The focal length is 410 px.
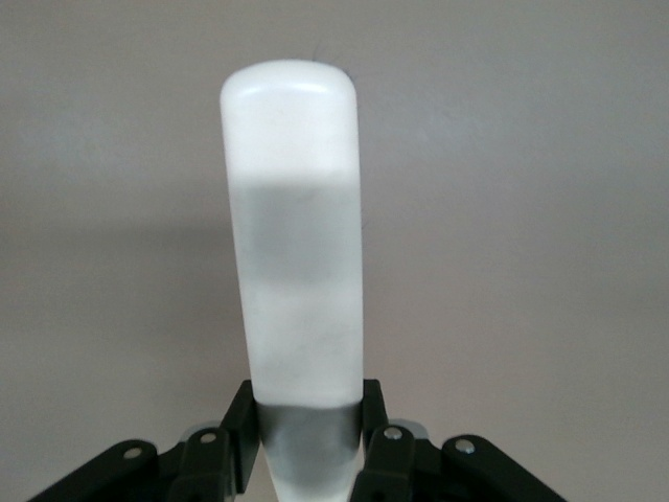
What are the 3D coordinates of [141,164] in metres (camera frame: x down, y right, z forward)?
(-0.099, -0.221, 0.454)

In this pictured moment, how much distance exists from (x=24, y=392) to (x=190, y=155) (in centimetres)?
38.0

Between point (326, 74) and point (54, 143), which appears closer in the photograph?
point (326, 74)

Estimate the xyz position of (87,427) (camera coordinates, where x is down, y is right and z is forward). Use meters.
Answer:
(0.228, -0.326, 0.523)

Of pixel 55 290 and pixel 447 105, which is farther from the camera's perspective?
pixel 55 290

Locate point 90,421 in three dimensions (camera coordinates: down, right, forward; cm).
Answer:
(22.0, -32.1, 52.1)

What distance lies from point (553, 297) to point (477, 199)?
0.151 metres

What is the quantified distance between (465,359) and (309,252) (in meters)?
0.419

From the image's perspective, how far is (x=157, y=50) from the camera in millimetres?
429

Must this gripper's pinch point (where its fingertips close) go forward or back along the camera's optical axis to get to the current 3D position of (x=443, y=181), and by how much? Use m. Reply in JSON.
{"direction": "forward", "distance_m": 0.286}

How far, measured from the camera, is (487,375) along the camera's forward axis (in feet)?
1.625

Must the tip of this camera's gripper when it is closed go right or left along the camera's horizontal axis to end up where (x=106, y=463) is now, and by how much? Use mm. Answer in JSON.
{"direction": "left", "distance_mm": 49}

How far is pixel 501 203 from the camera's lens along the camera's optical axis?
45.3cm

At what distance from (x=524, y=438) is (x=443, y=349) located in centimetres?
16.3

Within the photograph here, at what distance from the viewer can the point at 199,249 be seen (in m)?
0.472

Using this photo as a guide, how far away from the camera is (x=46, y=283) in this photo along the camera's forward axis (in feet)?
1.591

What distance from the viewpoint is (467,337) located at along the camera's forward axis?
0.486 m

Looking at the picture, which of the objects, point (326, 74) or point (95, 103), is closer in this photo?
point (326, 74)

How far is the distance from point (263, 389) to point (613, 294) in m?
0.480

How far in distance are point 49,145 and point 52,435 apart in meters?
0.372

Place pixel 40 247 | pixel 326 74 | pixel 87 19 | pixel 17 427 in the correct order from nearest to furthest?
pixel 326 74 < pixel 87 19 < pixel 40 247 < pixel 17 427

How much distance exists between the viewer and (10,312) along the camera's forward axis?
1.618ft

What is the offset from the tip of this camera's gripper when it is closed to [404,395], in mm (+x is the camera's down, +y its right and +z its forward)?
(119, 94, 339)

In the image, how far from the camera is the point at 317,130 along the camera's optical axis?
0.390 feet

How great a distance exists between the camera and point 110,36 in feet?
1.401

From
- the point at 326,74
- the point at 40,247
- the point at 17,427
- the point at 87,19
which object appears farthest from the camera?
the point at 17,427

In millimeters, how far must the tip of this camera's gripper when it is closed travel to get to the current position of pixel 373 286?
317
